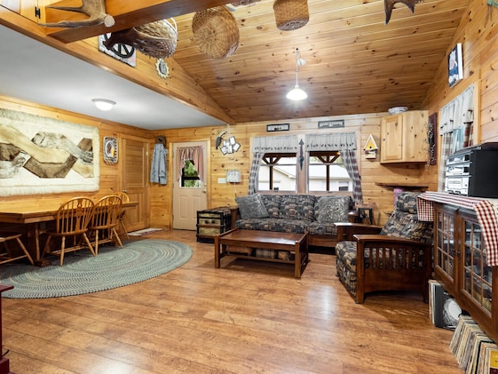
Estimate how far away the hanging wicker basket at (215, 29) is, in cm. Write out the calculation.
Opposite edges: (215, 7), (215, 59)
Physical size ≈ 31.8 cm
Size in pixels = 59 − 7 = 52 px
Focal length ≈ 250 px
Distance = focal length × physical size ÷ size in pixels = 250 × 31.8 ÷ 52 = 152.9 cm
